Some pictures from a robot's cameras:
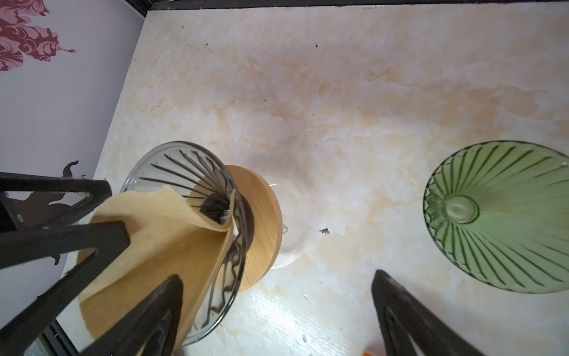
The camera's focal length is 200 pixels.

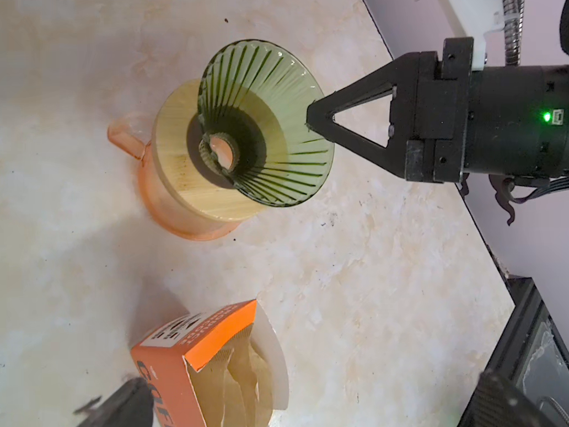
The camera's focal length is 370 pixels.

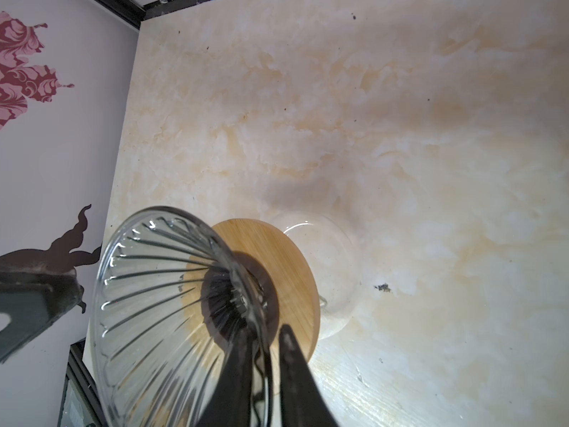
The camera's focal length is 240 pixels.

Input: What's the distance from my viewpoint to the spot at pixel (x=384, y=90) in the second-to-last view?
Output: 21.5cm
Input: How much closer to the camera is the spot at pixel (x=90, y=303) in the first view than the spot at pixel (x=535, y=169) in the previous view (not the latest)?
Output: 6.1cm
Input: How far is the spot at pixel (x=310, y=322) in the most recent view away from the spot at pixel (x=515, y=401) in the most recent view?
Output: 17.0cm
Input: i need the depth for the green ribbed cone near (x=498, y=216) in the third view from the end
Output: 18.8cm
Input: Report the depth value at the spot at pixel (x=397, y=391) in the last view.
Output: 21.9cm
